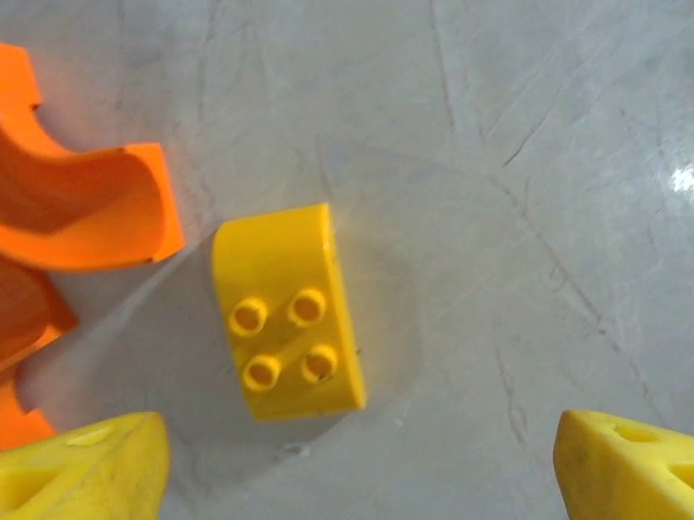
Suppose a toss meant for the yellow lego at pixel (277, 273) hit the glossy curved orange arch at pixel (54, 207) instead. Did it go wide to the left or right of the target, as seen by the camera?
[A] left
[B] right
Answer:
A
Nudging the glossy curved orange arch sideways with fingers on its left side in the camera's view: away from the gripper or toward the gripper?
[A] away from the gripper
[B] toward the gripper
Answer:
B
